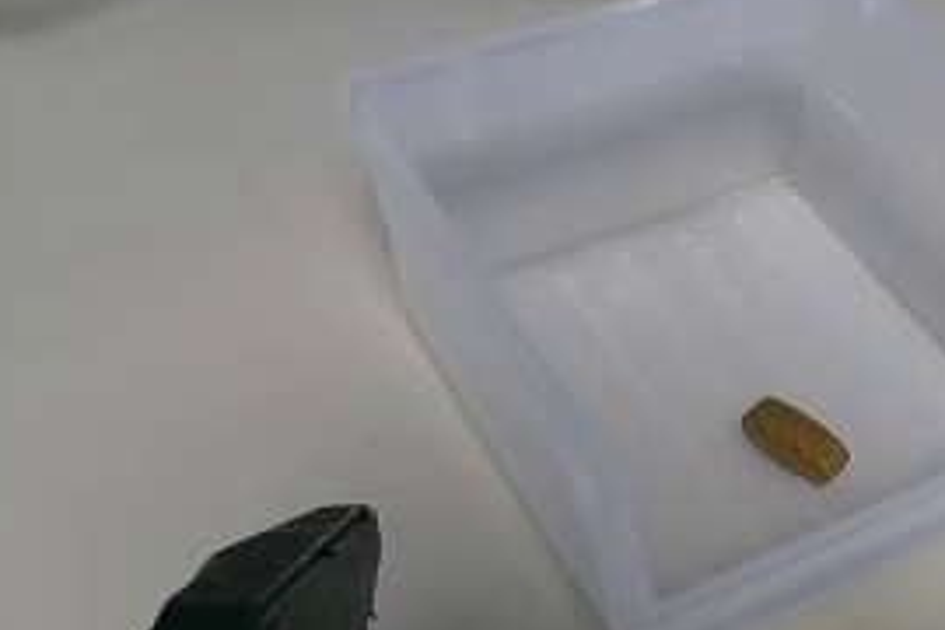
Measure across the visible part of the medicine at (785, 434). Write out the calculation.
Real size ≈ 1.8 cm
Edges: (750, 411), (843, 473)
Size in pixels = √((843 − 750)² + (473 − 411)²) = 112 px
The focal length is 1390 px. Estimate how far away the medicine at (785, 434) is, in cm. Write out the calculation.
Depth = focal length × real size / size in pixels = 1390 × 1.8 / 112 = 22.3 cm
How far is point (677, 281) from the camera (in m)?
0.255
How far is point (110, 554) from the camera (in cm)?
21.3
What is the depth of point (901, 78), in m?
0.270
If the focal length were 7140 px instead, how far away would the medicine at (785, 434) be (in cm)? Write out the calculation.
Depth = focal length × real size / size in pixels = 7140 × 1.8 / 112 = 114.8 cm
